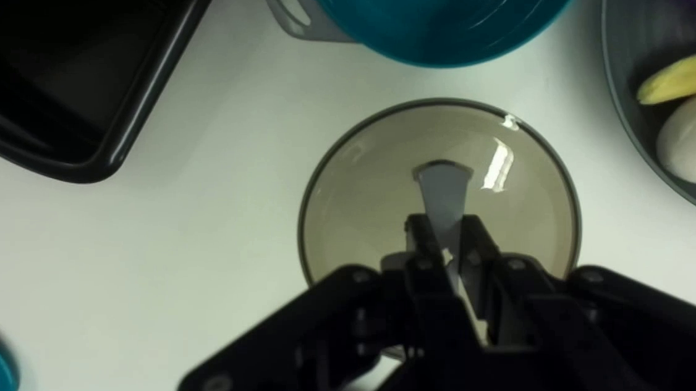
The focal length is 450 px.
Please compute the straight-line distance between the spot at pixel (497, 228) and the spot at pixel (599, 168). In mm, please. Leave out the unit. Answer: 116
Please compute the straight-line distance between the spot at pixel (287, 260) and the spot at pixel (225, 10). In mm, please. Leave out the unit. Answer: 158
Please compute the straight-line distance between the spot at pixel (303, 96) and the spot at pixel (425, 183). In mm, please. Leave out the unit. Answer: 117
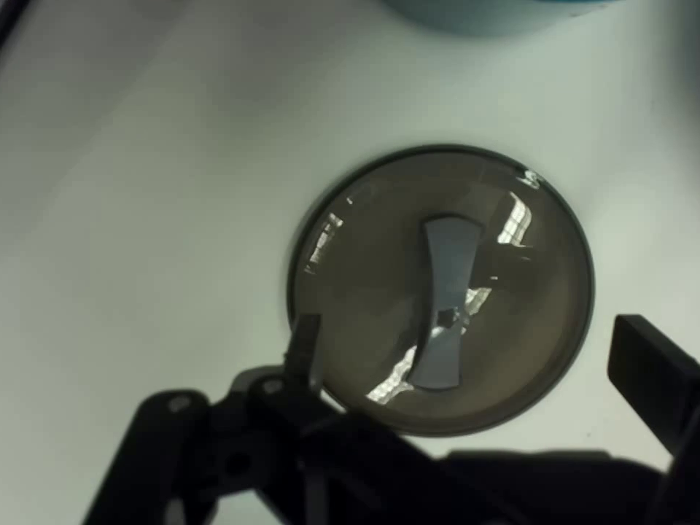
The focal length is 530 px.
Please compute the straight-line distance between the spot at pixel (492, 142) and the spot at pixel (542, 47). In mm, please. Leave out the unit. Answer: 34
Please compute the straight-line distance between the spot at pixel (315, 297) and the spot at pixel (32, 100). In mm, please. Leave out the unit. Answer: 114
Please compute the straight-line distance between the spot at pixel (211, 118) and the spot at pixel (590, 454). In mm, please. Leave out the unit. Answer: 148
